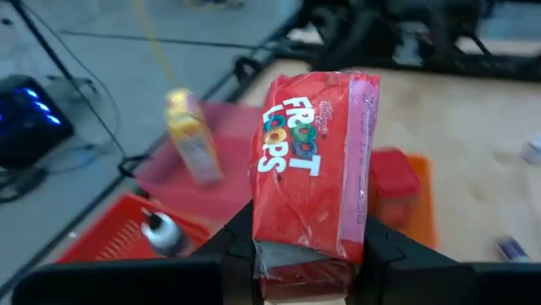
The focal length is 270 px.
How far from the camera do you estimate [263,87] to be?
0.61m

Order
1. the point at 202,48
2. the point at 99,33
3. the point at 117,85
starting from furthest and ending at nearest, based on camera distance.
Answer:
the point at 99,33
the point at 202,48
the point at 117,85

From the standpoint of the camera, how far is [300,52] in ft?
2.18

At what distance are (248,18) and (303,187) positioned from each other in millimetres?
3740

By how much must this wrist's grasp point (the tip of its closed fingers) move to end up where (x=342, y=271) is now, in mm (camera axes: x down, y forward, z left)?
(12, -38, -8)

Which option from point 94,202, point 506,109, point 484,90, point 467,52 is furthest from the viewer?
point 94,202

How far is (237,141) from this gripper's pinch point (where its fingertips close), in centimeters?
39.4

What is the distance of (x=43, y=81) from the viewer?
260.1cm

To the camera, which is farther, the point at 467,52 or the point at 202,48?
the point at 202,48

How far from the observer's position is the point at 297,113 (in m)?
0.08

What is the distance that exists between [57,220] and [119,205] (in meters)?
1.54

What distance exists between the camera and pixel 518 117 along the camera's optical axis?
0.43 m

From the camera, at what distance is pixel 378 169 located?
29.5 cm

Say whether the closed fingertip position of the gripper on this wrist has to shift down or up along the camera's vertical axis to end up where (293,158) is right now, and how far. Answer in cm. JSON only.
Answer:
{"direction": "up", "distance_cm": 1.8}

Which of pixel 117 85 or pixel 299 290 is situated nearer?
pixel 299 290

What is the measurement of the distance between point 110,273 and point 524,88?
0.66 metres

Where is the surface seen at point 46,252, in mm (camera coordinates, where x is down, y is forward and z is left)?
(489, 1358, 1136)

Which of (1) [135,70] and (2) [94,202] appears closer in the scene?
(2) [94,202]

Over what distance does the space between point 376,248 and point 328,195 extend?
0.02 metres

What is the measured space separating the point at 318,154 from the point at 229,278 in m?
0.04

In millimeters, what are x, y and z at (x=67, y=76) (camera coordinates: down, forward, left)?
(-700, 2422, 1837)

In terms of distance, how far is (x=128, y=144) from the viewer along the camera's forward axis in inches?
74.68

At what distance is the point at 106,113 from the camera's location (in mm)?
2238

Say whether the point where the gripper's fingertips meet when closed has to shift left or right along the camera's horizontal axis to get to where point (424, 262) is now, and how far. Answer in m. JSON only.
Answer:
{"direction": "right", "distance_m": 0.022}

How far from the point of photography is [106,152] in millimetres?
1867

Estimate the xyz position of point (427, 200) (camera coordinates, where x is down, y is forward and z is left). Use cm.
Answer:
(4.9, 29.7, -16.9)

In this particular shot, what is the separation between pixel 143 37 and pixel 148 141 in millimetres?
2204
